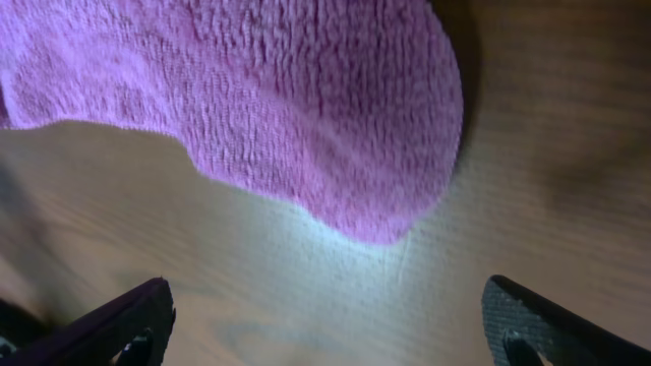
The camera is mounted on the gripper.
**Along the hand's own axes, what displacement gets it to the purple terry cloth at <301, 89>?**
Left: 0.7 centimeters; up: 5.3 centimeters; forward: 4.0 centimeters

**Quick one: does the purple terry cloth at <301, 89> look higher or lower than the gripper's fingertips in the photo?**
Higher

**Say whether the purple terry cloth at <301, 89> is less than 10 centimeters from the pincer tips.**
Yes

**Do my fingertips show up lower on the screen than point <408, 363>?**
No

